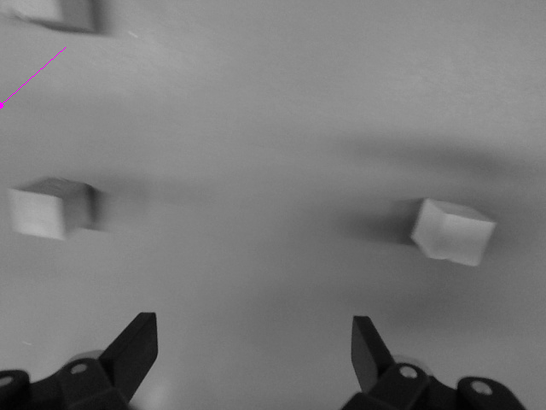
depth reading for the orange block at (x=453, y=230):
38.8cm
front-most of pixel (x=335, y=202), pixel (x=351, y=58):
pixel (x=351, y=58)
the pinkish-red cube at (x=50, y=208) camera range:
40.6cm
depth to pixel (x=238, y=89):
40.2cm
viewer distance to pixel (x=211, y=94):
40.6cm
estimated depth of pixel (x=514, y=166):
41.7cm
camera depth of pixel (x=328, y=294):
49.3cm
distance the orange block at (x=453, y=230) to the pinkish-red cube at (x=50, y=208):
49.0cm
